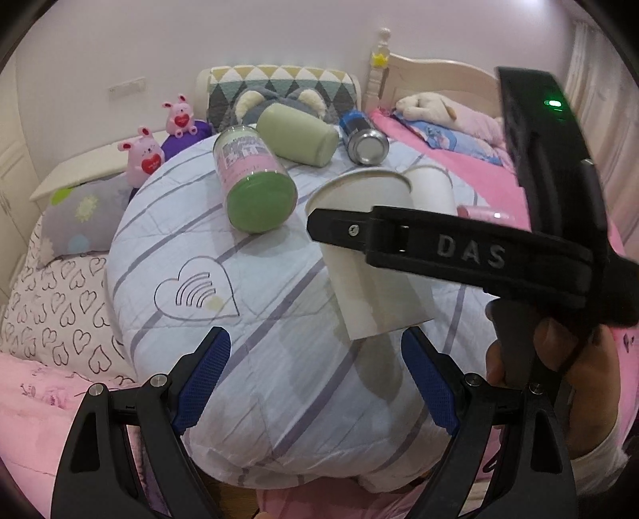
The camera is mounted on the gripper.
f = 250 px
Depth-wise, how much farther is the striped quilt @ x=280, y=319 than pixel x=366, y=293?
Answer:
approximately 41mm
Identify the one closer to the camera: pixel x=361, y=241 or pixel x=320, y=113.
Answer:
pixel x=361, y=241
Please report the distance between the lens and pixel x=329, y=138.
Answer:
approximately 297mm
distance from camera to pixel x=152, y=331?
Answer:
approximately 146mm
